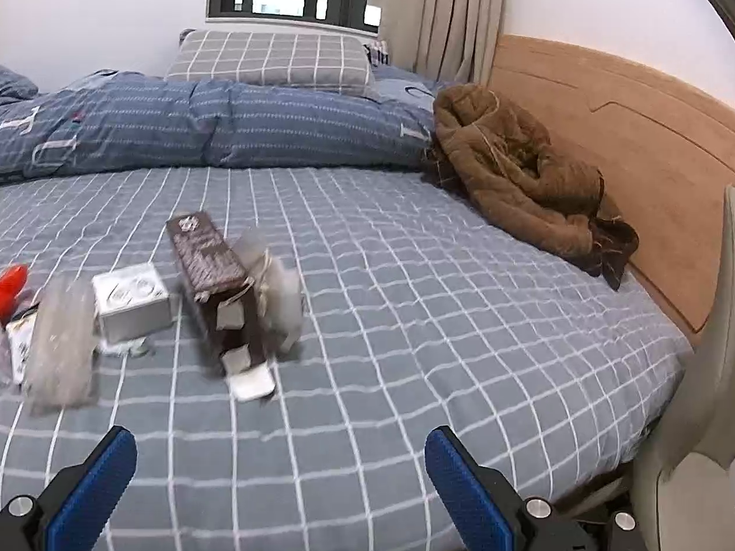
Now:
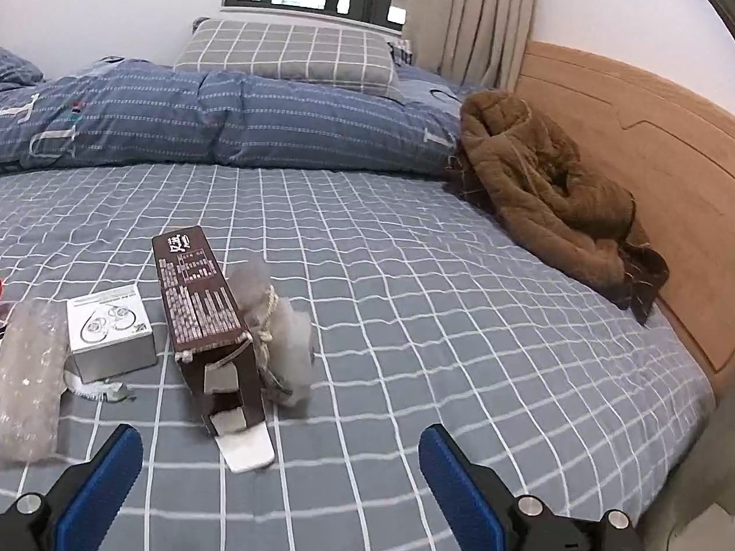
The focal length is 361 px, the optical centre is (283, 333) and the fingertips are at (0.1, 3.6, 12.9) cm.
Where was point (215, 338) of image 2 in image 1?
[224, 283]
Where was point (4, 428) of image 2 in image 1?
[46, 374]
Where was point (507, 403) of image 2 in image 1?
[476, 349]
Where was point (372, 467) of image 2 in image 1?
[358, 397]
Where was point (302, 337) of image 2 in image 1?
[292, 288]
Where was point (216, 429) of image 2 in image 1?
[225, 368]
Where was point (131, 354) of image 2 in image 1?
[150, 317]
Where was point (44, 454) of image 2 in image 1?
[79, 397]
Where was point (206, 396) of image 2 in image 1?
[218, 333]
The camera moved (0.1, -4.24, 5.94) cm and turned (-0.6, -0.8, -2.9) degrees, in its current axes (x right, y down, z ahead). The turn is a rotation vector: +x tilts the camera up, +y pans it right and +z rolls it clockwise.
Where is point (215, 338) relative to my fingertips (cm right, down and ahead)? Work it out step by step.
In image 1: (224, 283)
Lens distortion: small
With the camera's turn undone = (224, 283) rotated by (0.6, 0.8, 2.9) degrees = (232, 276)
Parallax in y = 276 − 338 = -62 px
Pixels from centre = 276 − 333 = -57 px
Depth = (focal length × move down − pixels from centre × move ahead) ÷ parallax = (361 × (-4.24) − (-57) × 5.94) ÷ (-62) = (-1530.64 − (-338.58)) ÷ (-62) = -1192.06 ÷ (-62) = 19.2 cm
Right of the camera = (x − centre x) × depth ÷ focal length = (215 − 283) × 19.2 ÷ 361 = -3.6 cm
Down from the camera = (y − centre y) × depth ÷ focal length = (338 − 333) × 19.2 ÷ 361 = 0.3 cm
From the fingertips = (right, down, depth) − fingertips = (-3.6, 0.3, 19.2) − (0.1, 3.6, 12.9) = (-3.7, -3.3, 6.3) cm
Between the fingers? no
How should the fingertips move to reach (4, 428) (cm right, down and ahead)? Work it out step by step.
In image 1: (46, 374)
Lens distortion: too large to triangulate
Depth ≈ 18.2 cm
Right of the camera ≈ -18.7 cm
Down from the camera ≈ 6.4 cm
From the fingertips = (right, down, depth) − fingertips = (-18.7, 6.4, 18.2) − (0.1, 3.6, 12.9) = (-18.8, 2.8, 5.3) cm
Between the fingers? no
